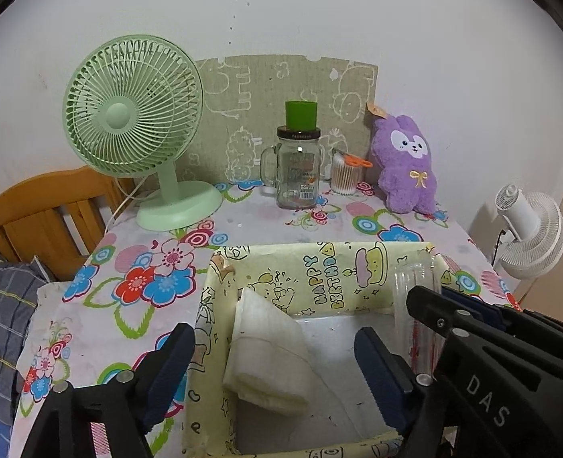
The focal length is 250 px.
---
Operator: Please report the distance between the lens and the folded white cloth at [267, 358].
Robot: about 15.1 cm
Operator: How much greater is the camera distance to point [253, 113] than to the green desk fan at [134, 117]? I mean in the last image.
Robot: about 22.7 cm
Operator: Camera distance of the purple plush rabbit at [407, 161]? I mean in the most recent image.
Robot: about 42.5 cm
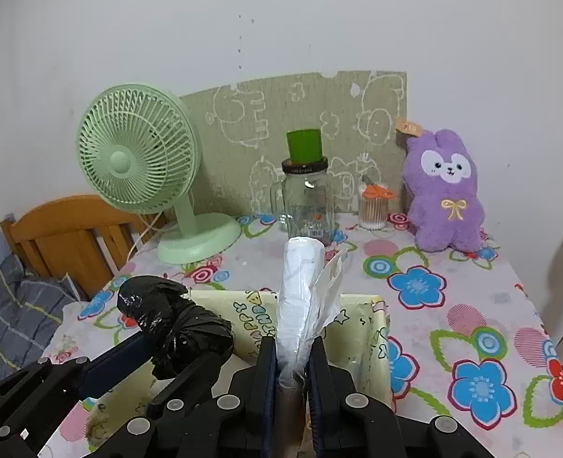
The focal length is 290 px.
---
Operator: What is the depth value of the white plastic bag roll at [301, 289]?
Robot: about 10.8 cm
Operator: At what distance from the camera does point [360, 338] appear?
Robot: about 22.8 cm
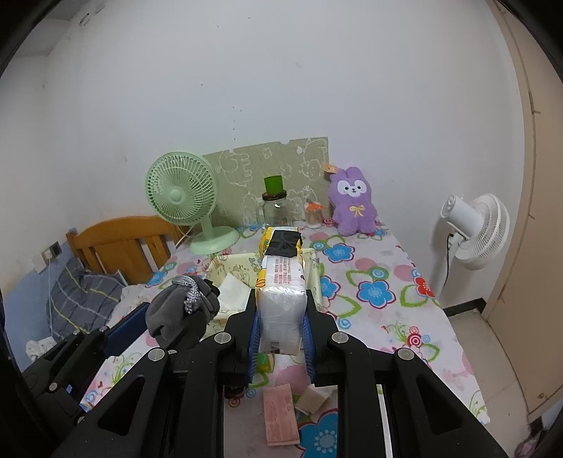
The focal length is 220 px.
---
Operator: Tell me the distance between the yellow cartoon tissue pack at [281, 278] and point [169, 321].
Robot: about 8.0 cm
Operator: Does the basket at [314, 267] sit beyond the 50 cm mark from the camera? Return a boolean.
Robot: false
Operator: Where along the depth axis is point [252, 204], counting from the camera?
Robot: about 76.7 cm
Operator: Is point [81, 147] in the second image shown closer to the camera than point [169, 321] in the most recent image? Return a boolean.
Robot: false
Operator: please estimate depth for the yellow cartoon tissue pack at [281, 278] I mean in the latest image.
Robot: about 9.9 cm
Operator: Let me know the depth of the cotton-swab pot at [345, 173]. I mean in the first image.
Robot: about 47.6 cm
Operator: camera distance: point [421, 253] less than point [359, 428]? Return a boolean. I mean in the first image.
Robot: false
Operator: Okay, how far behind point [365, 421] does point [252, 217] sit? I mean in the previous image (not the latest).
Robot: about 55.7 cm
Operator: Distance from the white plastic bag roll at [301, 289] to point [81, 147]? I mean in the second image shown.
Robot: about 46.2 cm
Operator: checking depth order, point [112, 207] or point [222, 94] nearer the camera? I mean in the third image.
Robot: point [222, 94]
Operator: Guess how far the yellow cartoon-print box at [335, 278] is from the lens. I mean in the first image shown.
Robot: about 20.7 cm
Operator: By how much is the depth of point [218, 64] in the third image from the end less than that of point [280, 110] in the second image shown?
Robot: 11.6 cm
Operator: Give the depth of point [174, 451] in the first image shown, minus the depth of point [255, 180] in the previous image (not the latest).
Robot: -47.8 cm
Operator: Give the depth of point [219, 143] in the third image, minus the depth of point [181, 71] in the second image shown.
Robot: 15.3 cm
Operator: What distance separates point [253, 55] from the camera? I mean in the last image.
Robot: about 51.2 cm
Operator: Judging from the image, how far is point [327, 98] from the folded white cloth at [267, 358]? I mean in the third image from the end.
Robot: about 49.5 cm
